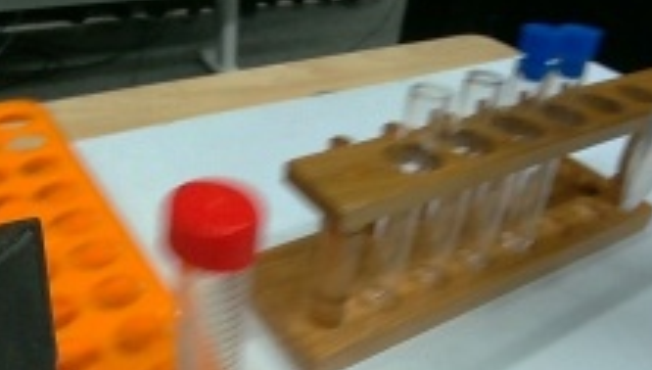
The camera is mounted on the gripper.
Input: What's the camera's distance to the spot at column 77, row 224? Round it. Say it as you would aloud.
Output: twenty-five centimetres
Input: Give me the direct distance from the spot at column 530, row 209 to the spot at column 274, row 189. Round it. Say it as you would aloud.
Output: fourteen centimetres
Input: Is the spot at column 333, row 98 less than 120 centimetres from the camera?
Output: yes
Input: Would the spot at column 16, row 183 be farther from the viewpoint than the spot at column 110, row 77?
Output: no
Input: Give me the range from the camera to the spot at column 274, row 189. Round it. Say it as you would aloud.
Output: thirty-seven centimetres
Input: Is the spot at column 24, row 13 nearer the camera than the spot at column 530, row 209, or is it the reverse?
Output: the spot at column 530, row 209
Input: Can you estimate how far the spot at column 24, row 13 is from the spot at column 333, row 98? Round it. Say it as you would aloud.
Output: one hundred eighty-five centimetres
